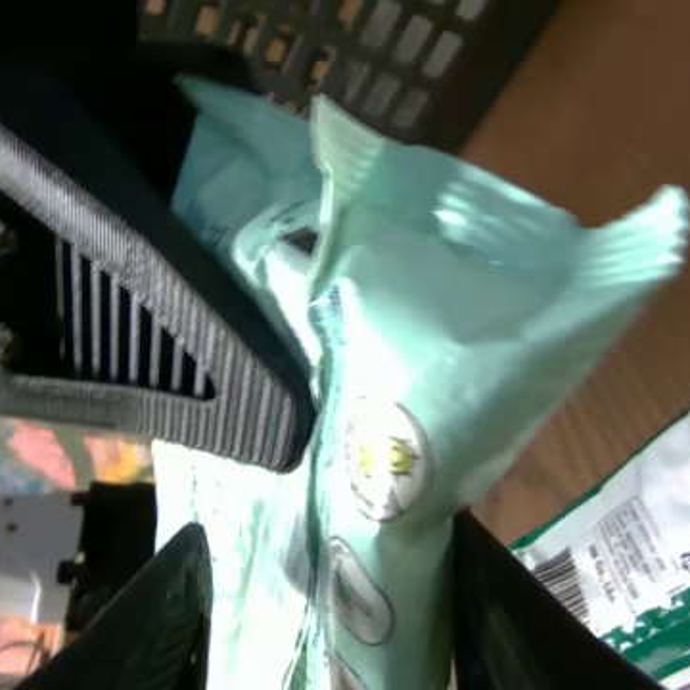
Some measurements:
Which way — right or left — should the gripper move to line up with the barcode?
right
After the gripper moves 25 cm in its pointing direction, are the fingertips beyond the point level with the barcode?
yes
